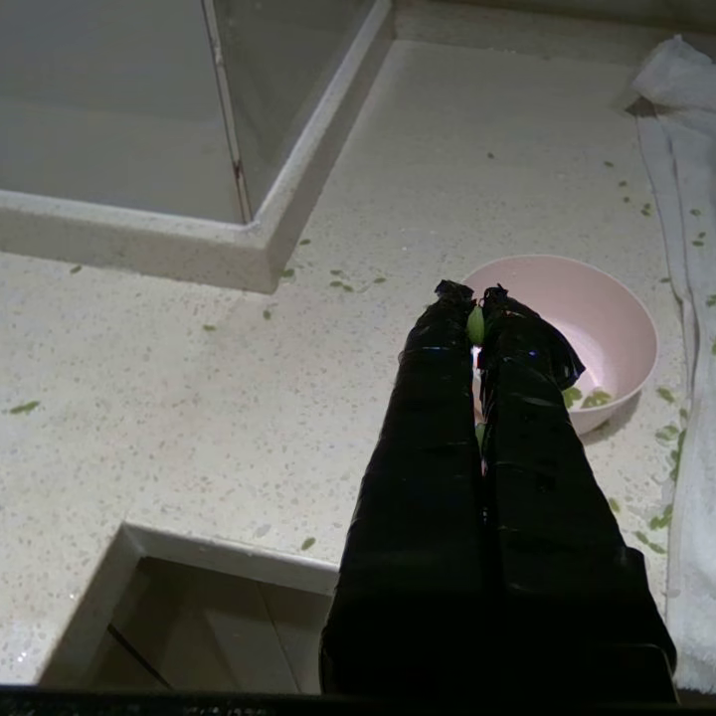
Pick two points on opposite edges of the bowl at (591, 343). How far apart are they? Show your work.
Physical span ≈ 10.8 cm
Endpoints: (525, 255), (635, 402)
Apparent span = √((635 - 525)² + (402 - 255)²) = 184 px
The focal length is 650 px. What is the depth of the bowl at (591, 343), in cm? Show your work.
Distance = focal length · physical span / apparent span = 650 · 10.8 / 184 = 38.2 cm
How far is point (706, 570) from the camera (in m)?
0.314
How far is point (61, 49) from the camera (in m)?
0.338
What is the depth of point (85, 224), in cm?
41.0
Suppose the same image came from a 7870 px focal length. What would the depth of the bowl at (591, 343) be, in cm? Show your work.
Distance = focal length · physical span / apparent span = 7870 · 10.8 / 184 = 461.9 cm
